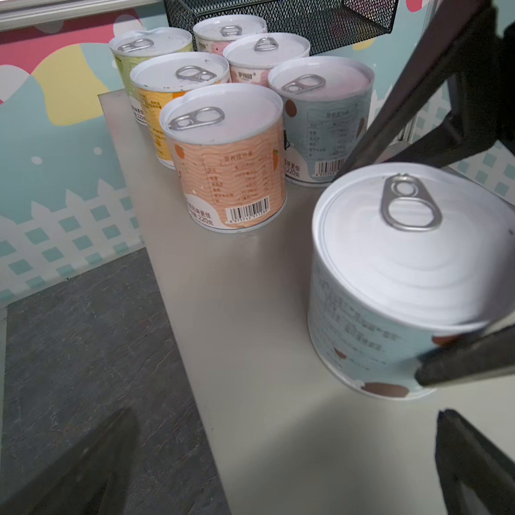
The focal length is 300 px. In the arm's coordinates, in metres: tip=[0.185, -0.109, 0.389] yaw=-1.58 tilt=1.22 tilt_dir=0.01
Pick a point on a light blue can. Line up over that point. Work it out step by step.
Light blue can: pixel (405, 277)
Where the gripper would land: (285, 456)
Gap right in the image ≈ 0.043 m
Gap up in the image ≈ 0.035 m
Image right, in the arm's axes = (cos(yaw), sin(yaw)) = (cos(-1.58), sin(-1.58)) = (-0.009, -1.000)
Image up, in the arm's axes = (-sin(yaw), cos(yaw)) = (1.000, -0.009)
Move = gap right * image right + gap up * image up = 0.043 * (-0.009, -1.000) + 0.035 * (1.000, -0.009) = (0.035, -0.043) m
New position = tip + move = (0.185, -0.109) + (0.035, -0.043) = (0.220, -0.152) m
Length of the move = sqrt(0.035^2 + (-0.043)^2) = 0.055 m
Lined up to begin with (within 0.02 m)? 0.055 >= 0.02, so no
